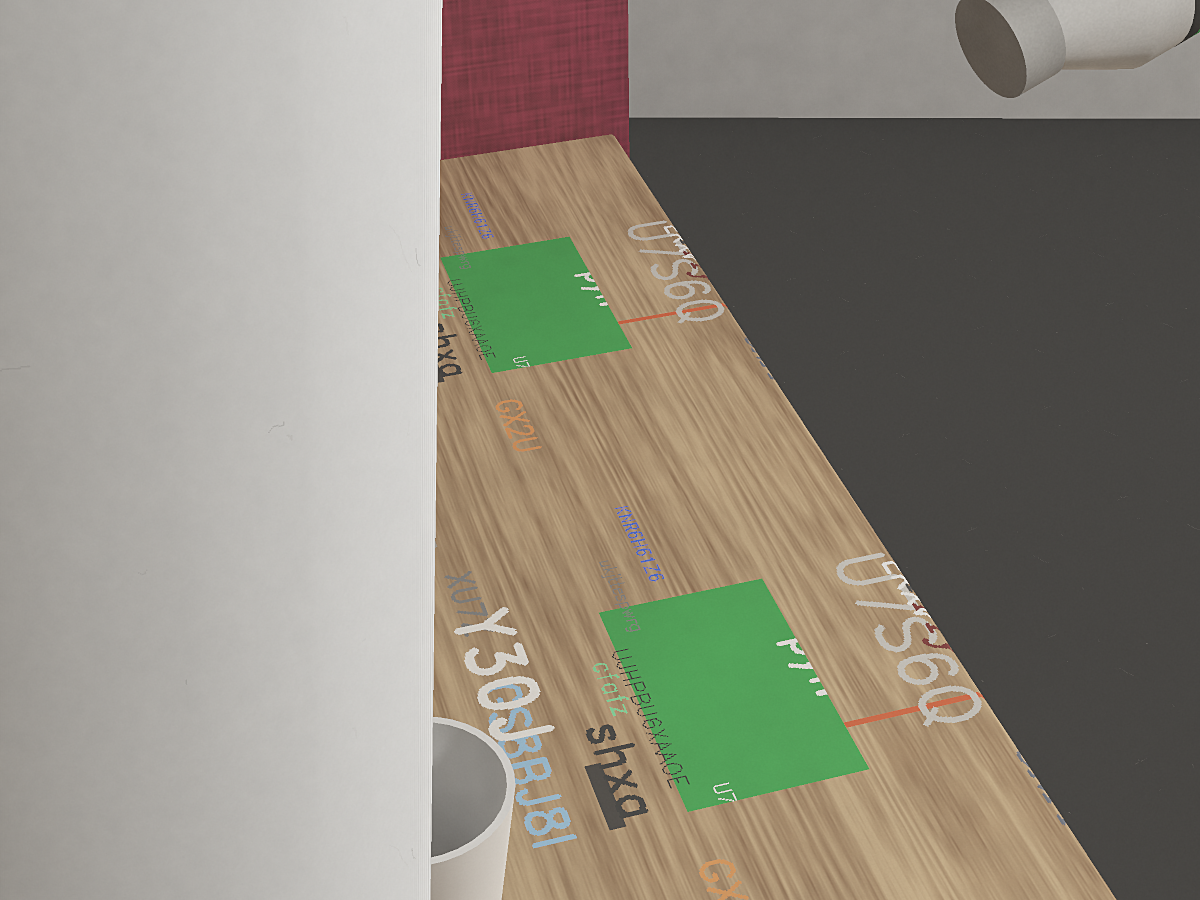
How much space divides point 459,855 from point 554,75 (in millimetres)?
686

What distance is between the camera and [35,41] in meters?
0.139

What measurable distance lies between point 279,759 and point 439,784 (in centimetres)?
53.9

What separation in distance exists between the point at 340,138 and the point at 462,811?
580 millimetres

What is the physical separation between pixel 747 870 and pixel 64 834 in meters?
0.598

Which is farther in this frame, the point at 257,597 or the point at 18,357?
the point at 257,597

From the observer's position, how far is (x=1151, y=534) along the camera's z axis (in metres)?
2.386

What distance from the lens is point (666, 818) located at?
2.536 feet

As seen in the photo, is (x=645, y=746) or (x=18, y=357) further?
(x=645, y=746)

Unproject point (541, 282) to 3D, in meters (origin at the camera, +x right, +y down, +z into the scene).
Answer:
(-0.034, -0.098, 1.108)

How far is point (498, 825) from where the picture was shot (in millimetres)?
659

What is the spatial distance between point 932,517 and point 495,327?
144.3 cm

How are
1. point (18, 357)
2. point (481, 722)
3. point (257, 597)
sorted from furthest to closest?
point (481, 722) > point (257, 597) > point (18, 357)

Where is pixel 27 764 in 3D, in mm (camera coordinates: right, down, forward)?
(-52, 28, 172)

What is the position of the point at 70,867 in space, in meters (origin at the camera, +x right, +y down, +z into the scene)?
(-0.050, 0.039, 0.179)

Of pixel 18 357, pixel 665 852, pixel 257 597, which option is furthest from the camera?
pixel 665 852

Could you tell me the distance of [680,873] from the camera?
75.0cm

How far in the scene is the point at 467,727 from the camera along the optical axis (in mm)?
698

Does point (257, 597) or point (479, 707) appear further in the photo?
point (479, 707)

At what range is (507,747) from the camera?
80.6 centimetres

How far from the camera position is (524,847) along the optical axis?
29.99 inches

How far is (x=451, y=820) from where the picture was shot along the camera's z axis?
72.1cm

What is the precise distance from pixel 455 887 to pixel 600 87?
0.695m
